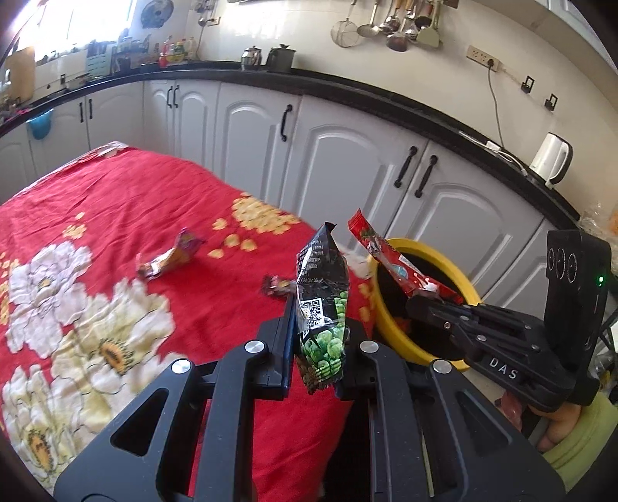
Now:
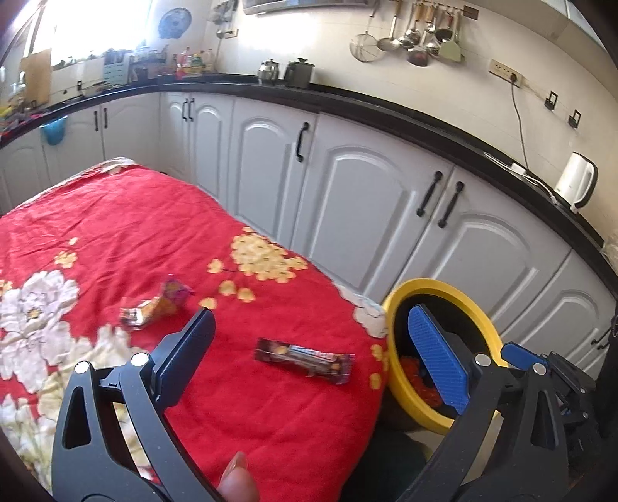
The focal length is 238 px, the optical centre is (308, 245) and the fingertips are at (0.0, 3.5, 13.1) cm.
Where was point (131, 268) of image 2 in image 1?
[143, 231]
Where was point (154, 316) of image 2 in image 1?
[169, 265]
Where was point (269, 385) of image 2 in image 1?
[275, 316]
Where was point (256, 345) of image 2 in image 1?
[261, 283]
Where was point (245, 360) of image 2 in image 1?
[253, 296]
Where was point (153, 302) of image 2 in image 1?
[168, 254]
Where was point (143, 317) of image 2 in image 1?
[159, 267]
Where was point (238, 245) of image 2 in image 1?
[238, 205]
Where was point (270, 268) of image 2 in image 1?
[268, 223]
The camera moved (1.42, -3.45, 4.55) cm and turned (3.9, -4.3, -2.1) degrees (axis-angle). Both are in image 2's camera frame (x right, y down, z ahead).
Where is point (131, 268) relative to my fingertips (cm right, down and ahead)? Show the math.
Same point in image 1: (143, 231)
Lens distortion: too large to triangulate
Estimated depth ~ 21.7 cm
Right of the camera ~ -20.3 cm
Down from the camera ~ 2.6 cm
From the fingertips = (right, down, depth) - fingertips = (-20.3, 2.6, 21.7) - (0.0, 3.5, 13.1) = (-20.3, -0.9, 8.6) cm
Between the fingers? no
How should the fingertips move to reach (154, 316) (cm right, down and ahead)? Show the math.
Same point in image 1: (169, 265)
Lens distortion: too large to triangulate
Estimated depth ~ 17.8 cm
Right of the camera ~ -14.2 cm
Down from the camera ~ 6.5 cm
From the fingertips = (right, down, depth) - fingertips = (-14.2, 6.5, 17.8) - (0.0, 3.5, 13.1) = (-14.2, 3.0, 4.7) cm
Between the fingers? no
